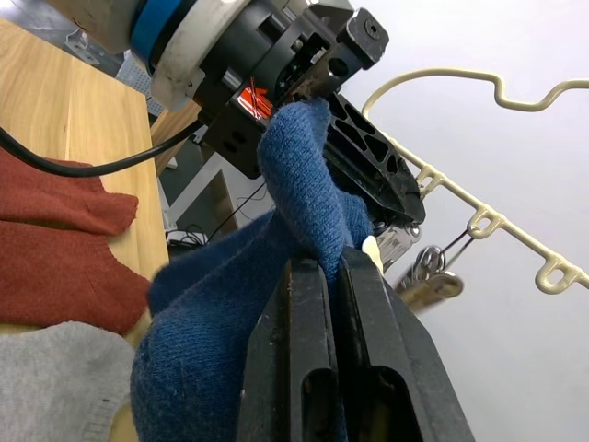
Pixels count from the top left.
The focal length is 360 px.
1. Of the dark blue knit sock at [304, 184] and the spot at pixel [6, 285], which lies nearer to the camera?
dark blue knit sock at [304, 184]
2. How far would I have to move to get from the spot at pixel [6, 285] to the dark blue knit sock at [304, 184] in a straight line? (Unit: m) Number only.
0.241
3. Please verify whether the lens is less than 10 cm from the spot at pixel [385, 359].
Yes
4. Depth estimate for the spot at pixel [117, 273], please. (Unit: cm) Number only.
30.0
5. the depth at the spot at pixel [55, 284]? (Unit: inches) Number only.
10.1
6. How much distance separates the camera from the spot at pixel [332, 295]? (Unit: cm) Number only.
8.5
